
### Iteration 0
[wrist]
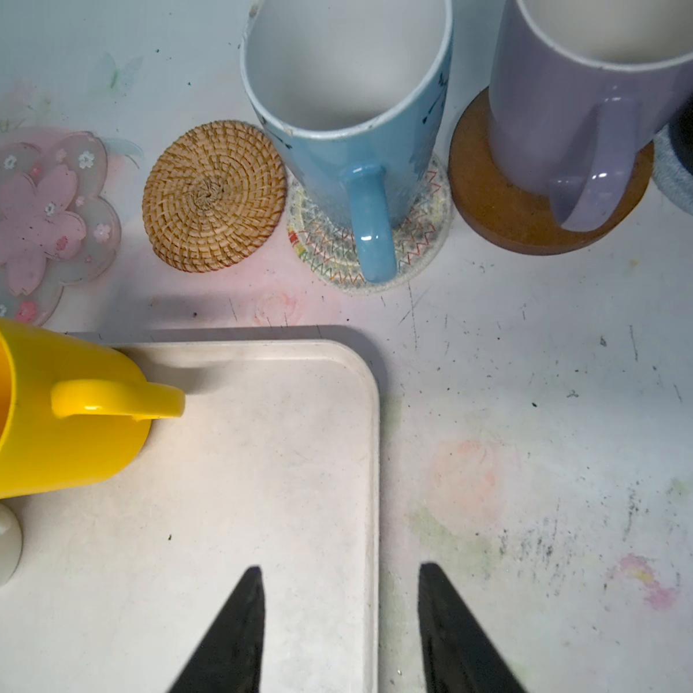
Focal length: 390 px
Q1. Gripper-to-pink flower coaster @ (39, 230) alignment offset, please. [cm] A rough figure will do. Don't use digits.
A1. Left by twenty-four centimetres, up by four centimetres


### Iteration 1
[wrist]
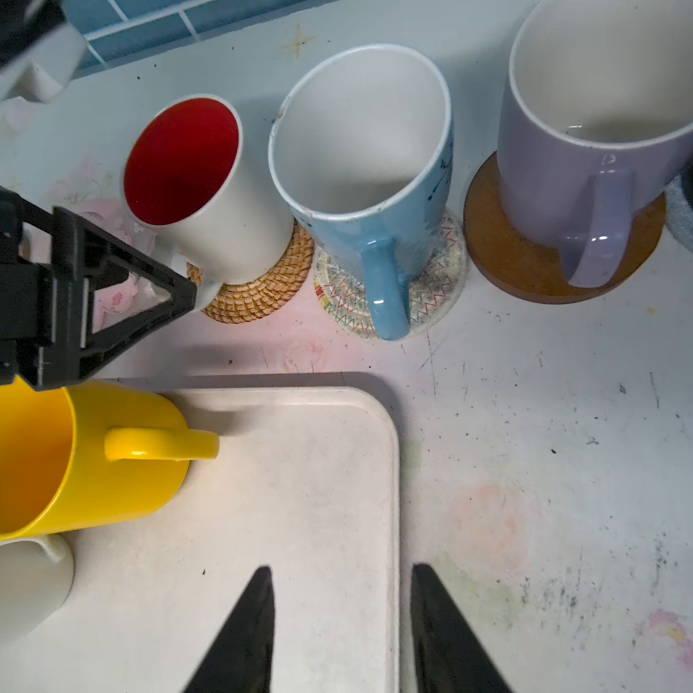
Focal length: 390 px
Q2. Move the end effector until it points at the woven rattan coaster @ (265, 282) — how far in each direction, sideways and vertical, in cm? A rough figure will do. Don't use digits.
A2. Left by five centimetres, up by zero centimetres

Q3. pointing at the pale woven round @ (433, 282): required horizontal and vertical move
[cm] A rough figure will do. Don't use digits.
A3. Right by six centimetres, up by two centimetres

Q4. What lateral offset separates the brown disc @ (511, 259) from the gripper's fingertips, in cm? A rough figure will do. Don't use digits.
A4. Right by eleven centimetres


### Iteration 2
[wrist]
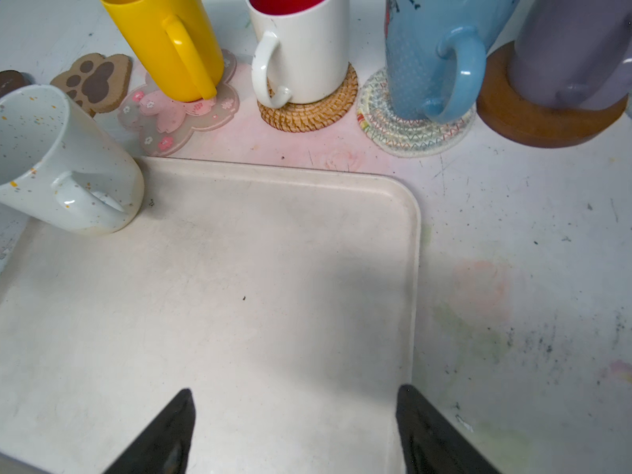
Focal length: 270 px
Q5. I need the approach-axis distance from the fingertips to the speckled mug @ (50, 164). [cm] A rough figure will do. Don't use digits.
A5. Twelve centimetres


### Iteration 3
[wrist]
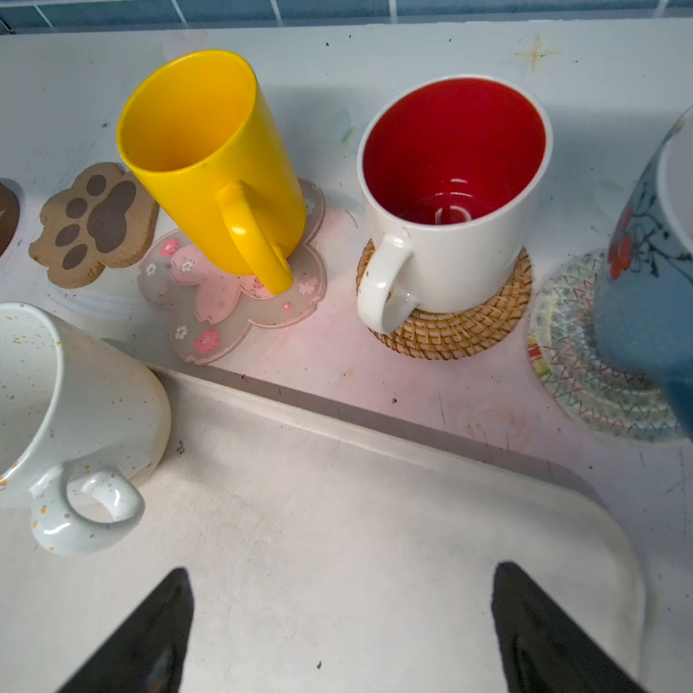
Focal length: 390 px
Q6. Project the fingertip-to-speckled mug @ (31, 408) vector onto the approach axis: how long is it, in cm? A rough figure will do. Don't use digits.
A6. Fourteen centimetres

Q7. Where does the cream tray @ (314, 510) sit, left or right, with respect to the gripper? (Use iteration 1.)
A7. Left

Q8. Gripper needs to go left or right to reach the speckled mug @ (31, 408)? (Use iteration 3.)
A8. Left


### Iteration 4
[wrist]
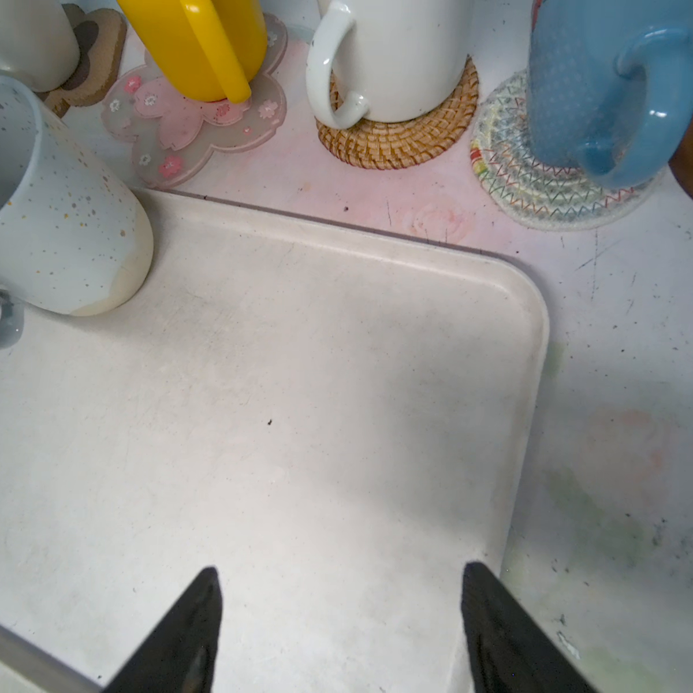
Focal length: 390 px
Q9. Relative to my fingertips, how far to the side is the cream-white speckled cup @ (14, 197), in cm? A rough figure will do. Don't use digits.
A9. Left by fifteen centimetres

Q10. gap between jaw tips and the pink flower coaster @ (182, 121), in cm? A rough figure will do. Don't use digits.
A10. Thirty-two centimetres

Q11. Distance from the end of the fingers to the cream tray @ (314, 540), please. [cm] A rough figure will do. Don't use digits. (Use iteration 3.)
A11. Thirteen centimetres

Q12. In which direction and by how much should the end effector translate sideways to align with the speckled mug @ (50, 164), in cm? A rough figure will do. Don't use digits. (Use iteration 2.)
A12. Left by seventeen centimetres


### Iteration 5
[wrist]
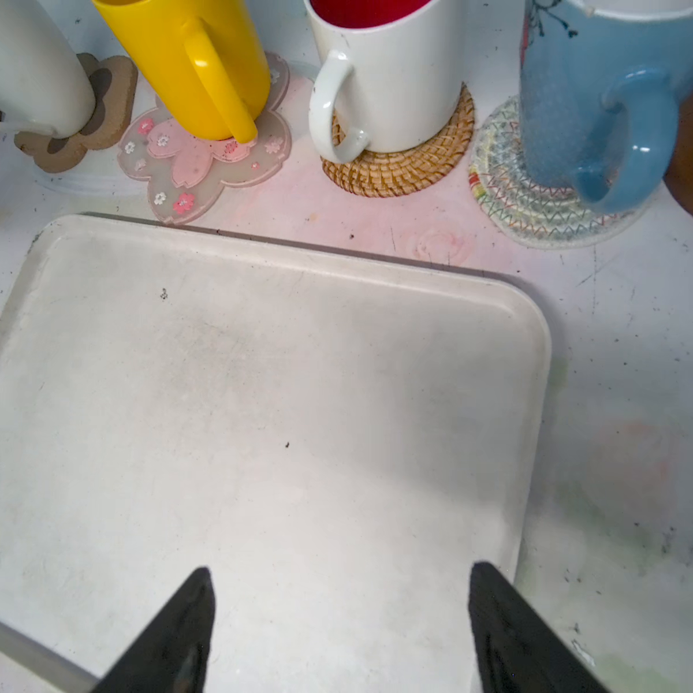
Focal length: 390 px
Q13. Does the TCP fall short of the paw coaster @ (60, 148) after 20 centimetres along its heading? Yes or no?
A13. Yes

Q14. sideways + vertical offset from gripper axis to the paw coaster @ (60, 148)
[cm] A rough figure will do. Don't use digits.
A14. Left by twenty-five centimetres, up by nine centimetres

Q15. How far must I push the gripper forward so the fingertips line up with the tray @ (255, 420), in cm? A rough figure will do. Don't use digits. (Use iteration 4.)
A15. Twelve centimetres

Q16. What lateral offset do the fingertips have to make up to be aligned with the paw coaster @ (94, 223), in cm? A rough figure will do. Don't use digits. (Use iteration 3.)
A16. Left by twenty-one centimetres

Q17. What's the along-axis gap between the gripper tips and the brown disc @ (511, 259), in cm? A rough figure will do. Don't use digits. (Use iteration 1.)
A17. Eighteen centimetres

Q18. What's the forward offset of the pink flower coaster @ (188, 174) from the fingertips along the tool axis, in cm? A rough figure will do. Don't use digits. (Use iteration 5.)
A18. Twenty-eight centimetres

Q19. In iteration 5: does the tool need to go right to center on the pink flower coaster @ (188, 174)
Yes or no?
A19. No

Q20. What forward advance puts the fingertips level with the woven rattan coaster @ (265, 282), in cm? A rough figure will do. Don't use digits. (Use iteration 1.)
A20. Twenty-two centimetres

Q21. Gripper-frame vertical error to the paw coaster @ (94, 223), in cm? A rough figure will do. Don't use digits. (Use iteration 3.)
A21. Up by four centimetres

